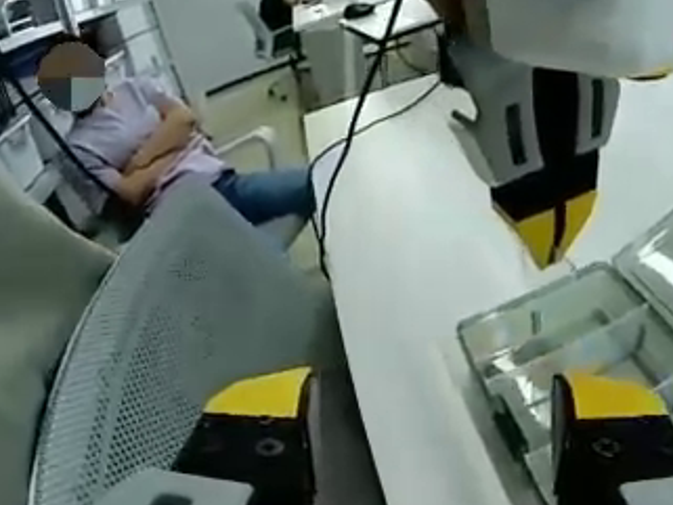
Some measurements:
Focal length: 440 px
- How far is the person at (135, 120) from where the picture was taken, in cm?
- 118.2 cm
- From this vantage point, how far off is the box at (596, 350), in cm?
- 23.7 cm
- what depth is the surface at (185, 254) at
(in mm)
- 302 mm
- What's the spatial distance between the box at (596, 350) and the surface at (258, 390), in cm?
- 22.3 cm
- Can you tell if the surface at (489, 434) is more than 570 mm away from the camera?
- no
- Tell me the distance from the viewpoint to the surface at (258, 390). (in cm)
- 10.4 cm
